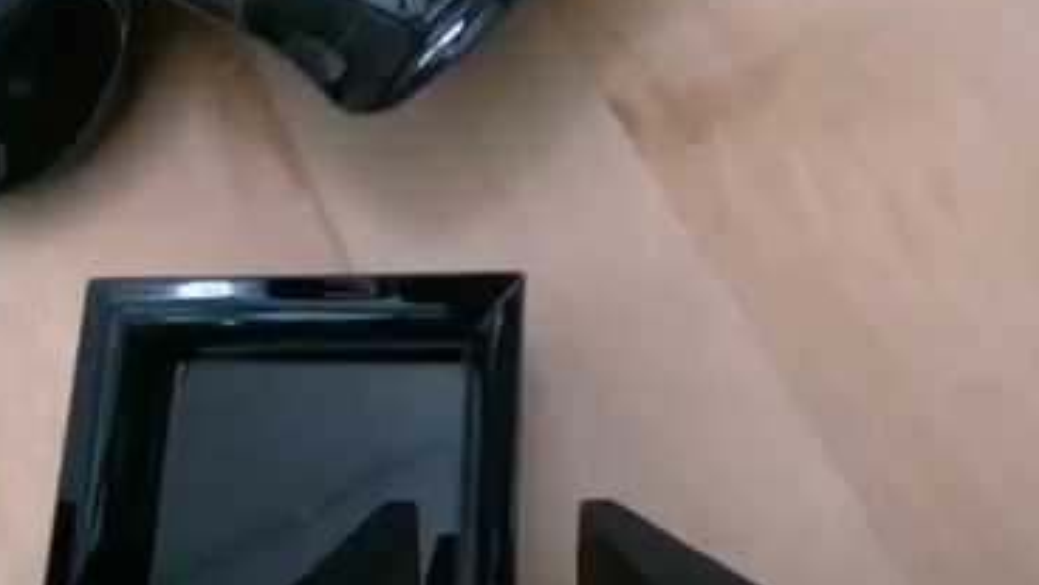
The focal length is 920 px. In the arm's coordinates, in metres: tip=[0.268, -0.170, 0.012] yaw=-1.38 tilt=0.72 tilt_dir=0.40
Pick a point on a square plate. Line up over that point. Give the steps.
Square plate: at (286, 399)
Where the gripper would land: (507, 551)
Offset right in the image ≈ -0.029 m
Offset up in the image ≈ 0.022 m
Image right, in the arm's axes = (cos(yaw), sin(yaw)) = (cos(-1.38), sin(-1.38)) = (0.190, -0.982)
Image up, in the arm's axes = (-sin(yaw), cos(yaw)) = (0.982, 0.190)
Move = offset right · image right + offset up · image up = -0.029 · (0.190, -0.982) + 0.022 · (0.982, 0.190) = (0.016, 0.033) m
Target = tip + move = (0.268, -0.170) + (0.016, 0.033) = (0.284, -0.137) m
Distance to move = √(0.016² + 0.033²) = 0.037 m
Already lined up (within 0.02 m)? 0.037 ≥ 0.02, so no
